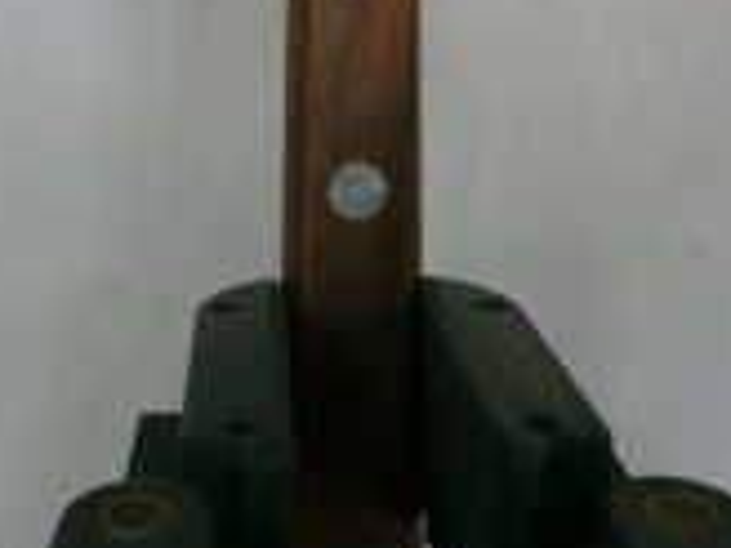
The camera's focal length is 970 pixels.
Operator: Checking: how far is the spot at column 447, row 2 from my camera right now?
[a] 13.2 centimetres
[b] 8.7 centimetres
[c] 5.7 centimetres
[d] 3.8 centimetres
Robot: a
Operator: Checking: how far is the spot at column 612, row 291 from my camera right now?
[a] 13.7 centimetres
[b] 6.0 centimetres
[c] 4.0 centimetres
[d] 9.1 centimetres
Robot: a
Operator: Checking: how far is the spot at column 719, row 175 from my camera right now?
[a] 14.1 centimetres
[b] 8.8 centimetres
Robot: a
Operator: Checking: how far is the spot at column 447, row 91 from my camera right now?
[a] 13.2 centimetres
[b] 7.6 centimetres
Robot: a
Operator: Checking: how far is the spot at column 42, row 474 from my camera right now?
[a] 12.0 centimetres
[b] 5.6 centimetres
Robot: a
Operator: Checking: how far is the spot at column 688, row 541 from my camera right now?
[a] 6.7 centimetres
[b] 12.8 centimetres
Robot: a
